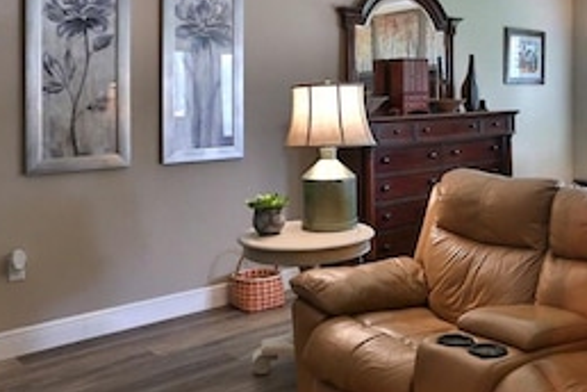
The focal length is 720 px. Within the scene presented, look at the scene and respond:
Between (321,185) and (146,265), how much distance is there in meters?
1.47

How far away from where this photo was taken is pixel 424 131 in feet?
17.3

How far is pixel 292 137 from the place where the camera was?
144 inches

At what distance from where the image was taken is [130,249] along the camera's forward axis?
180 inches

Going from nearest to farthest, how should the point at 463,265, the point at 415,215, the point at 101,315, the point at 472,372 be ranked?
the point at 472,372
the point at 463,265
the point at 101,315
the point at 415,215

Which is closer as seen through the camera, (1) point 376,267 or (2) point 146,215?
(1) point 376,267

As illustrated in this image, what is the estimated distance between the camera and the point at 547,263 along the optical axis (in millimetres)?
2781

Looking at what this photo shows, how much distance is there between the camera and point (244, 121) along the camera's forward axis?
16.0 ft

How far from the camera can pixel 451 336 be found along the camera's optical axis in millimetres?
2555

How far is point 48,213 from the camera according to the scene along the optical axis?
429 cm

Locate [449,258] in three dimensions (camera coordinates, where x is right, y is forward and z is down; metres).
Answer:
(0.68, 3.13, 0.27)

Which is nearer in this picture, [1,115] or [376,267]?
[376,267]

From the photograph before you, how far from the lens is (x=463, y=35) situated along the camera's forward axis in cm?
600

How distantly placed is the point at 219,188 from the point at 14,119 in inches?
49.5

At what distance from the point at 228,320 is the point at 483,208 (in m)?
2.11

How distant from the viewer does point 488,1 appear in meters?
6.16

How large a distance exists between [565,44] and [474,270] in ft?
15.9

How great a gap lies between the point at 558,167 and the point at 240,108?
382 cm

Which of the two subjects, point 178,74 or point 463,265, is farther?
point 178,74

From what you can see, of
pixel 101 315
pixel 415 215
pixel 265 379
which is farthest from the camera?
pixel 415 215

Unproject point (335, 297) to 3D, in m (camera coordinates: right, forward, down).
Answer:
(0.19, 3.05, 0.40)

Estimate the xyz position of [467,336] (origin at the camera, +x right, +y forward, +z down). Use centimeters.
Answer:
(62, 256, 49)

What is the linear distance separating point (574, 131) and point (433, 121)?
8.64ft
